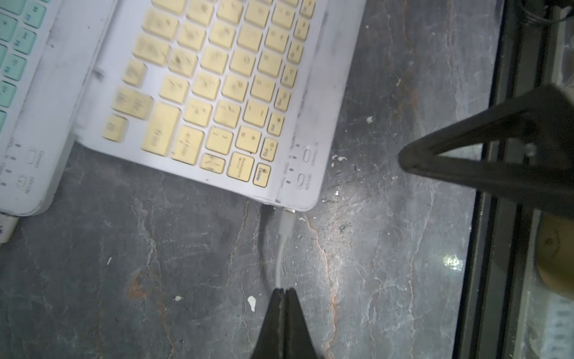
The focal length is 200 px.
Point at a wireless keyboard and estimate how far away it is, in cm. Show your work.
Location: (214, 96)
Edge pixels: (101, 51), (339, 107)
Span in pixels = √((339 − 101)² + (107 − 51)²) = 244 px
Real span ≈ 16.8 cm
Distance = focal length × real span / span in pixels = 200 × 16.8 / 244 = 13.8 cm
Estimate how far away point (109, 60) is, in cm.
13.3
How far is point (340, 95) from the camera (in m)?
0.157
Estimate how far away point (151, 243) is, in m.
0.143
